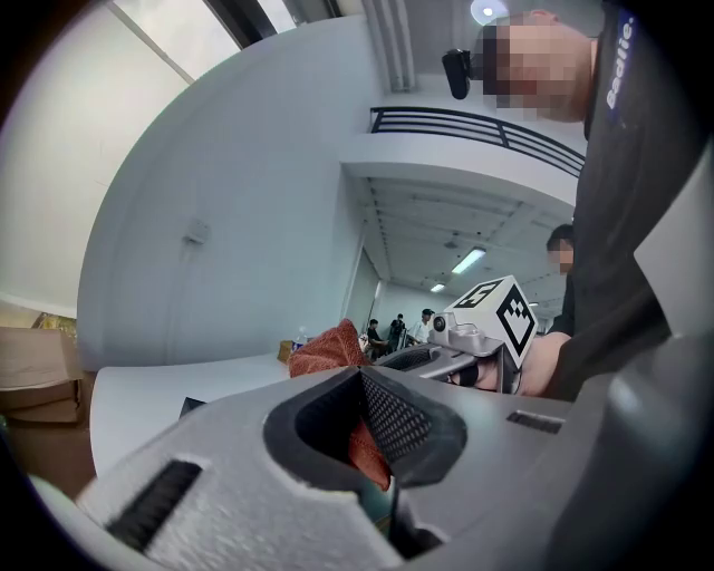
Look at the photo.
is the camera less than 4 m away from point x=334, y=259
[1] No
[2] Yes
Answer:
[2]
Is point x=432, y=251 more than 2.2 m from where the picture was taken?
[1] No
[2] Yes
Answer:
[2]
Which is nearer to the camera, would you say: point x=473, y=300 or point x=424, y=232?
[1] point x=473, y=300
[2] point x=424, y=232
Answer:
[1]
